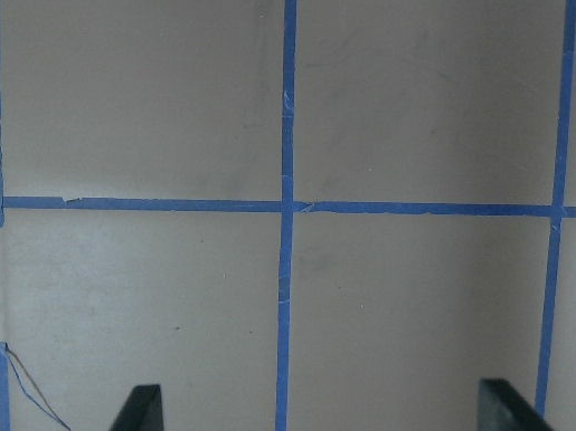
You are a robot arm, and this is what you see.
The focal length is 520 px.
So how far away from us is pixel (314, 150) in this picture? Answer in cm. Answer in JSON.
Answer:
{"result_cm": 44.6}
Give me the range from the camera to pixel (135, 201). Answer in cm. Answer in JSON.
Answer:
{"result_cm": 44.4}
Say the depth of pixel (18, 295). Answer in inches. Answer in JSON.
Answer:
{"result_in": 17.7}
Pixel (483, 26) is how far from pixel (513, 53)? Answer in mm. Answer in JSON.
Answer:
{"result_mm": 35}
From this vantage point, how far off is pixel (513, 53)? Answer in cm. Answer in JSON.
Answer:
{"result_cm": 44.4}
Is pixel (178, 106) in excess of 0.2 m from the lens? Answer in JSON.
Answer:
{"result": true}
